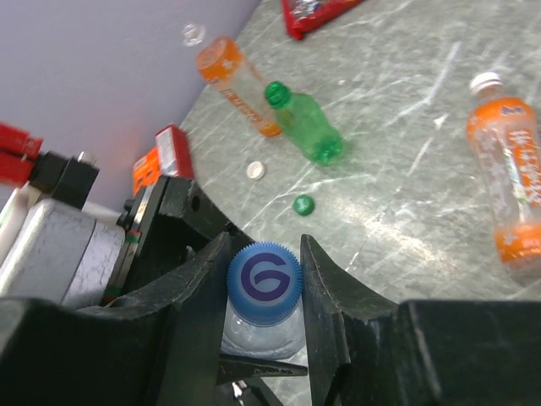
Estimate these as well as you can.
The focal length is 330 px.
### is the green cap at pixel (x=276, y=92) over 46 mm wide
(Y/N)
N

### How far are the blue cap at pixel (x=264, y=274) and the green bottle at pixel (x=301, y=118) from each other? Use a full sentence.
The vector from the blue cap at pixel (x=264, y=274) to the green bottle at pixel (x=301, y=118) has a length of 310 mm.

### Would a 30 mm slot accommodate the green bottle at pixel (x=301, y=118) widthwise? (Y/N)
N

### Which one's further back, the orange bottle at pixel (x=502, y=126) or the blue cap at pixel (x=264, y=274)? Use a full sentence.
Checking the orange bottle at pixel (x=502, y=126) against the blue cap at pixel (x=264, y=274), the farther from the camera turns out to be the orange bottle.

### distance from camera to the green bottle at pixel (x=301, y=118)? Use a full sentence.
The green bottle at pixel (x=301, y=118) sits 410 mm from the camera.

